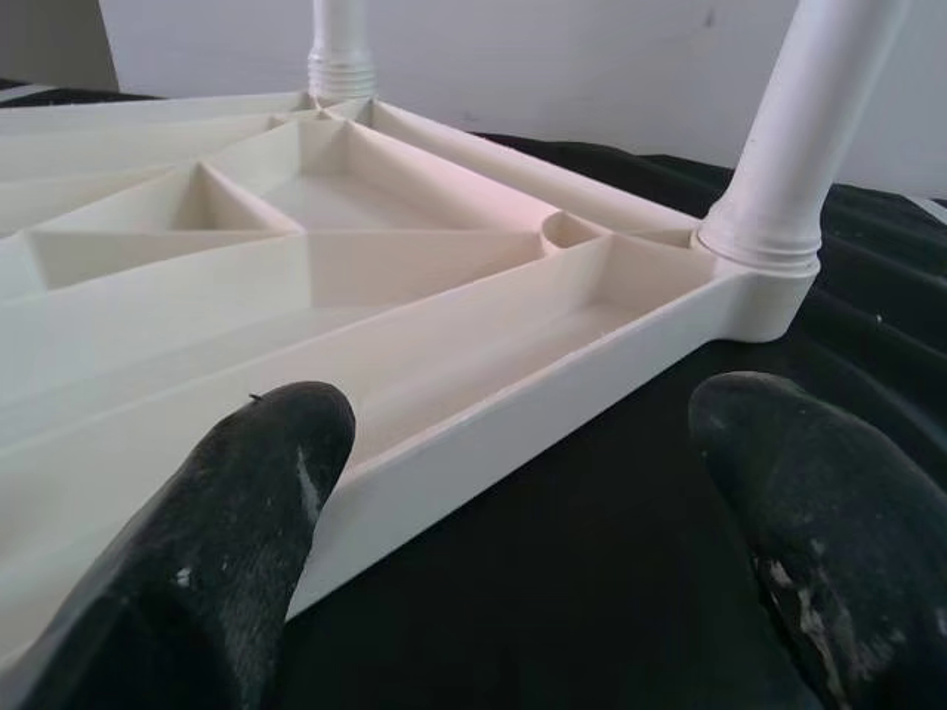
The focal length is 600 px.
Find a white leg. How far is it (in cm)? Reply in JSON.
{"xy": [341, 58], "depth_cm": 37.6}
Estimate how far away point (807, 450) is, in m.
0.072
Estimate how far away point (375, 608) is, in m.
0.138
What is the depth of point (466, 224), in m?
0.291
